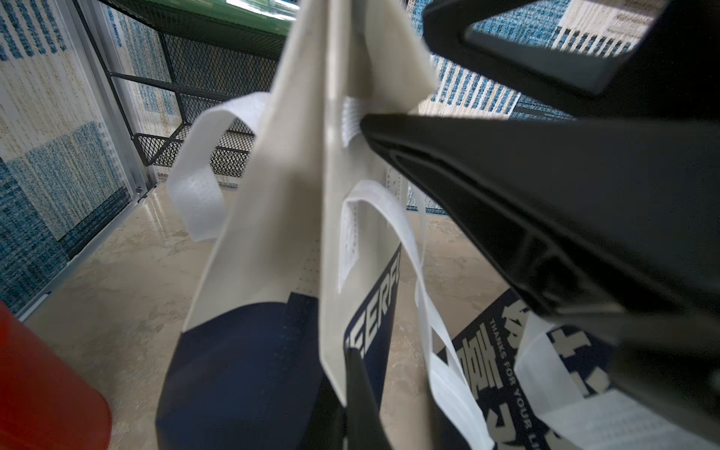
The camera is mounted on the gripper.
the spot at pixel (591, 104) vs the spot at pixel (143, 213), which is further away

The farther one is the spot at pixel (143, 213).

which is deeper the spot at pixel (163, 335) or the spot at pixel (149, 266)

That would be the spot at pixel (149, 266).

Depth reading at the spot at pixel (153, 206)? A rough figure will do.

Its depth is about 41 centimetres.

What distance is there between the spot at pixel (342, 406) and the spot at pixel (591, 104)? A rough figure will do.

approx 12 centimetres

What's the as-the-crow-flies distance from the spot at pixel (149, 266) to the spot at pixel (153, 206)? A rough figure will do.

Straight line: 13 centimetres.

